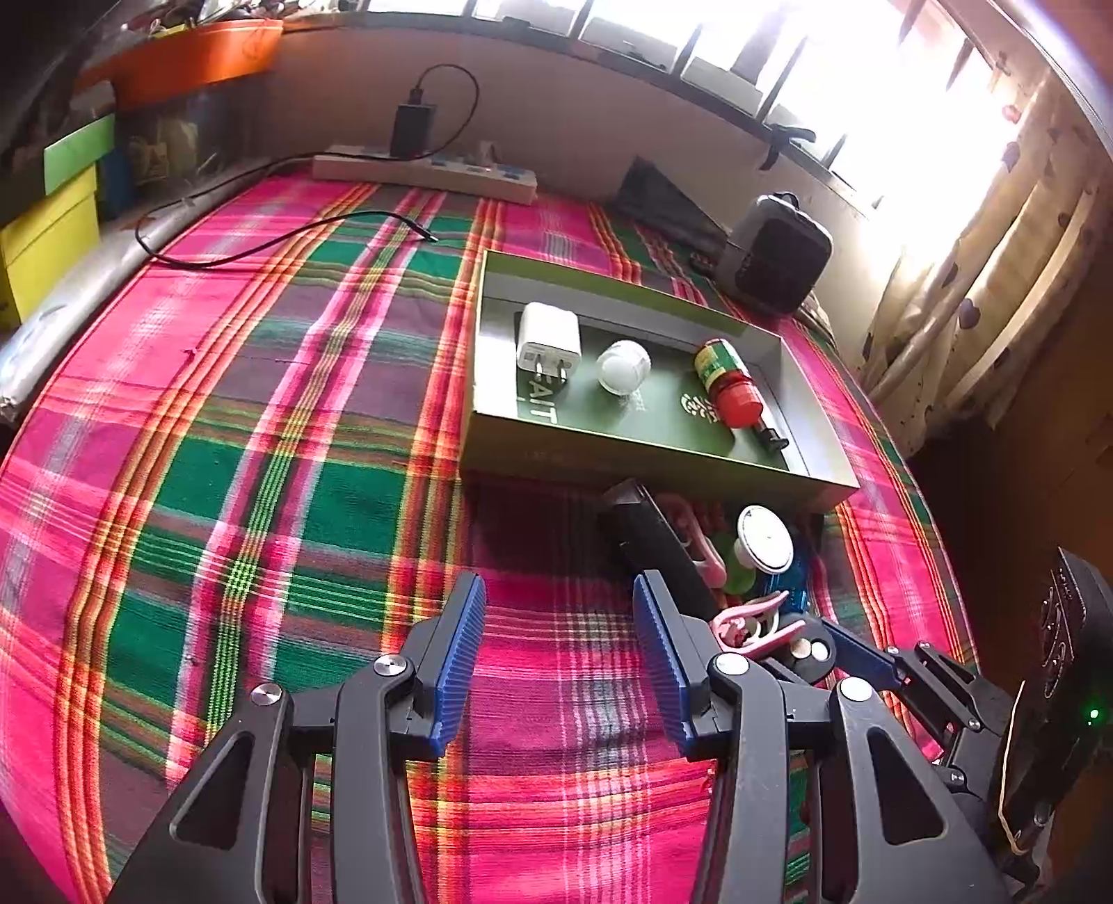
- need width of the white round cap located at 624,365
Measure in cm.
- 3cm
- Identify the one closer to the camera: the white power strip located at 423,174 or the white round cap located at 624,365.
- the white round cap
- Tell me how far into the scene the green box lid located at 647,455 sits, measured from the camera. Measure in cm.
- 18cm
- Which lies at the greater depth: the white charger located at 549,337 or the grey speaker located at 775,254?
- the grey speaker
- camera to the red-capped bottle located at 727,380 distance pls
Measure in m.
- 0.25m
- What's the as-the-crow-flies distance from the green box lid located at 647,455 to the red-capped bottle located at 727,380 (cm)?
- 11cm
